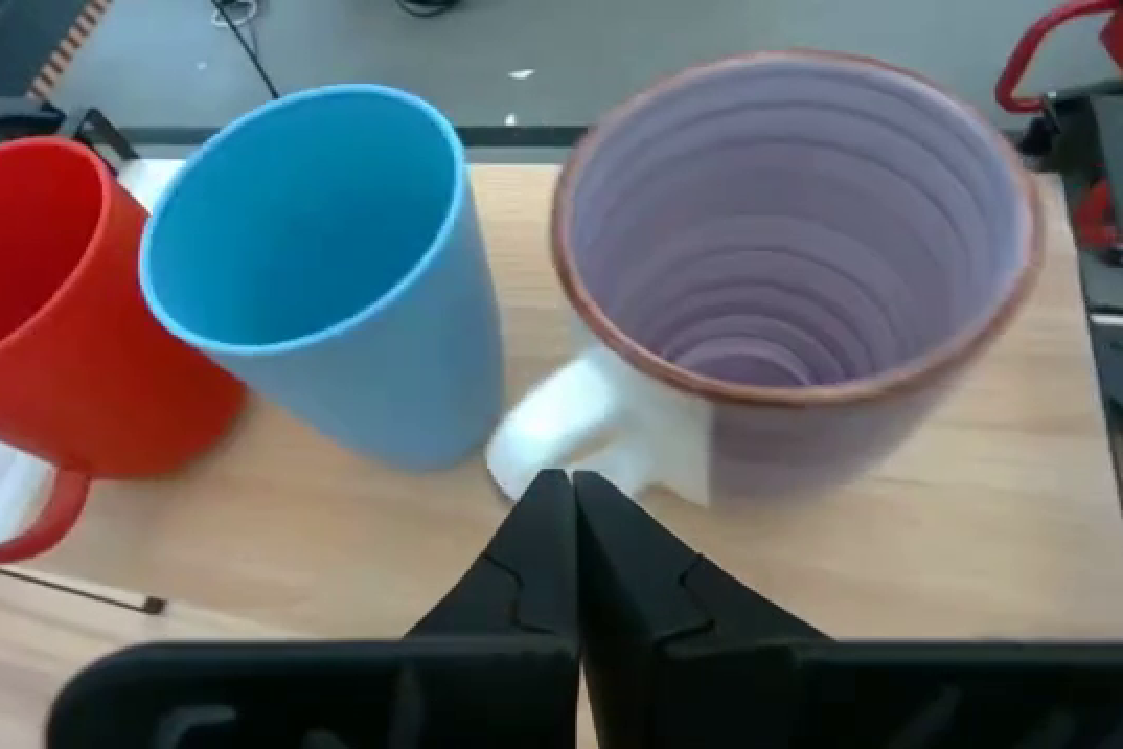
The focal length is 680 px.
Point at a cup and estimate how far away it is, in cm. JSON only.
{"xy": [314, 264], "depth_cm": 20.6}
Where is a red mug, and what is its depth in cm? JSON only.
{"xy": [11, 231], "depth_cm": 22.8}
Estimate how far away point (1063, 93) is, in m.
1.467
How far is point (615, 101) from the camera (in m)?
1.886
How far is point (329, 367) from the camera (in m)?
0.146
